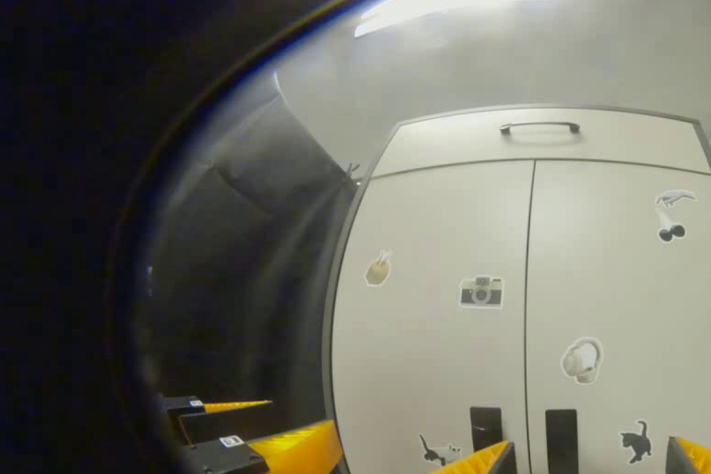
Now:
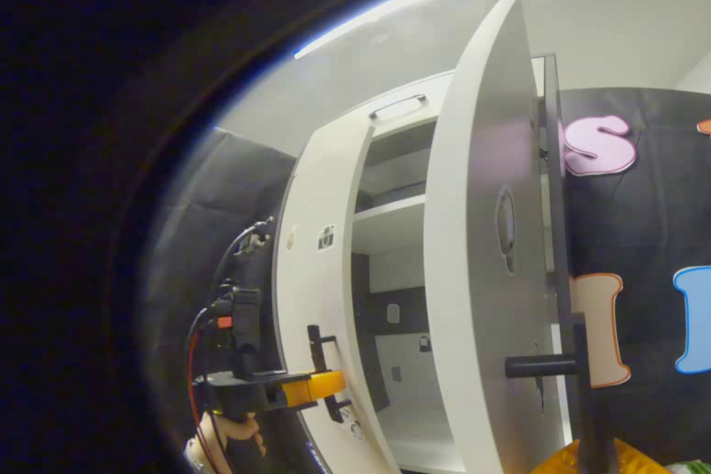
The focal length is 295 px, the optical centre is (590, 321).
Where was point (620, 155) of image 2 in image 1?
hidden
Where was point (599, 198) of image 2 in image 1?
hidden
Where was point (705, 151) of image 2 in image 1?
out of view
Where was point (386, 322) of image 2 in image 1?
hidden
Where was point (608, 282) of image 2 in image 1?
hidden
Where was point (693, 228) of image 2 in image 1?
out of view
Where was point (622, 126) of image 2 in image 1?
hidden
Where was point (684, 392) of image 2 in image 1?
out of view
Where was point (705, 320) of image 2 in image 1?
out of view
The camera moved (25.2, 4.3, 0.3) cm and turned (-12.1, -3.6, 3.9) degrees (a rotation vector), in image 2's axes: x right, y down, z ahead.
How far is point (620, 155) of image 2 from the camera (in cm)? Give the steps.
Match in image 1: hidden, so can't triangulate
Depth by eye ≈ 65.1 cm
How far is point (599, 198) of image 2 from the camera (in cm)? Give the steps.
Match in image 1: hidden, so can't triangulate
Depth by eye ≈ 66.1 cm
